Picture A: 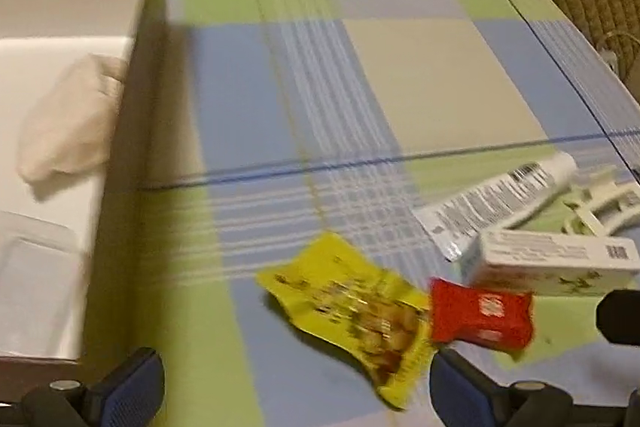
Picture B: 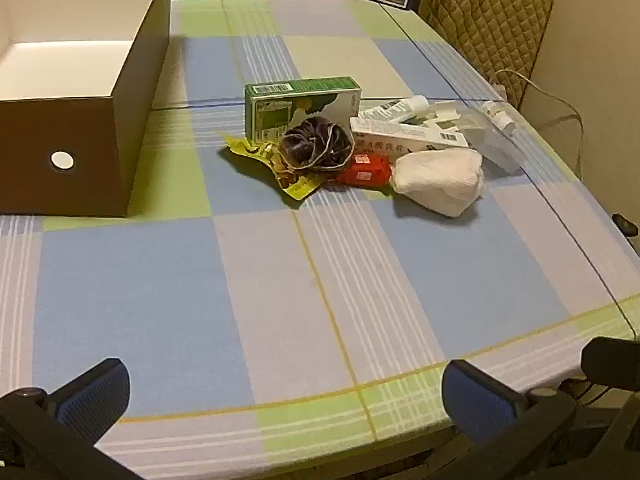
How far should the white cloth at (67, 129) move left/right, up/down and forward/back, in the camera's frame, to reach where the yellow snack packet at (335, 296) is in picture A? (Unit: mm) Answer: 159 millimeters right, then 97 millimeters down, then 1 millimeter back
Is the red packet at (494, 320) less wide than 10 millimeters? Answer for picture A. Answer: no
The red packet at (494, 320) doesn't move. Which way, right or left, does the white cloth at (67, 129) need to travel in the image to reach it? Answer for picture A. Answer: right
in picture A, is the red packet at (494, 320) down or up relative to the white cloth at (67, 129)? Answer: down
